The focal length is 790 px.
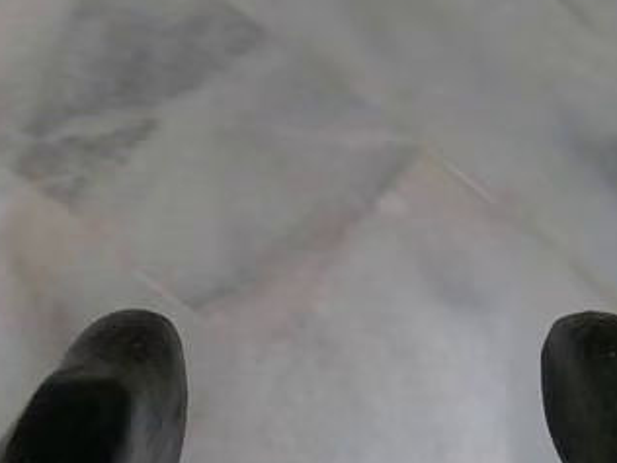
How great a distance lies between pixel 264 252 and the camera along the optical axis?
2.285 ft

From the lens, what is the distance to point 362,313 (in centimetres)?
68.1

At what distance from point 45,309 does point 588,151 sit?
19.72 inches

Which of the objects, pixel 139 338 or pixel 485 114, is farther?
pixel 485 114

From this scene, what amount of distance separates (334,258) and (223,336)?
11.9 centimetres

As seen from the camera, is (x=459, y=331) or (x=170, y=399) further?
(x=459, y=331)

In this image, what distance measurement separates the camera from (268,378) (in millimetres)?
670

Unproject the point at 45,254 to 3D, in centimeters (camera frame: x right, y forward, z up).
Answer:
(-23.9, 70.3, -2.2)

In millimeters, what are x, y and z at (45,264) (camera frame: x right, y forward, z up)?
(-238, 701, -31)

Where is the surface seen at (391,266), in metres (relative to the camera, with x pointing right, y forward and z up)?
(0.071, 0.690, -0.032)

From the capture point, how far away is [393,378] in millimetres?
668

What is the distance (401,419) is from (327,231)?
0.569ft

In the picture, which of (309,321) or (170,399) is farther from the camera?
(309,321)

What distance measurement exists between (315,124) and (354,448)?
28.9 centimetres

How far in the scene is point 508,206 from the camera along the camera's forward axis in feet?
2.300

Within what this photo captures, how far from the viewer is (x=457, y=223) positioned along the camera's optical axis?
698 mm

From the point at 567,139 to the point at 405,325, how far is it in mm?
220

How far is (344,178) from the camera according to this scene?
71.1 centimetres

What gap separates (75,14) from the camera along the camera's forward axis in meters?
0.766

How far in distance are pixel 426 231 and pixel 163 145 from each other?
0.821 ft

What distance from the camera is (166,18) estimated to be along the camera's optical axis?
2.488 feet
